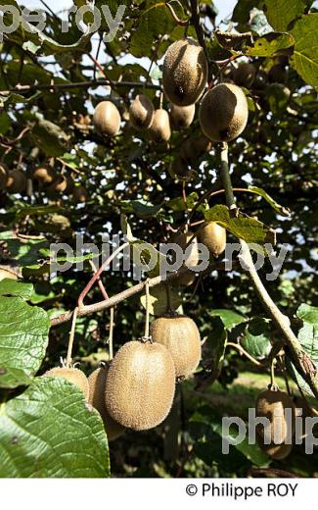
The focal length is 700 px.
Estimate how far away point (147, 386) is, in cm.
56.3
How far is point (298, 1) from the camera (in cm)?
64.5
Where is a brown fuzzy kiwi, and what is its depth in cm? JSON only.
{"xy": [140, 385], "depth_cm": 56.2}
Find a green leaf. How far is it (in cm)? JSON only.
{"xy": [241, 226], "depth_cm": 59.7}
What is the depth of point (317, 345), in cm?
62.6
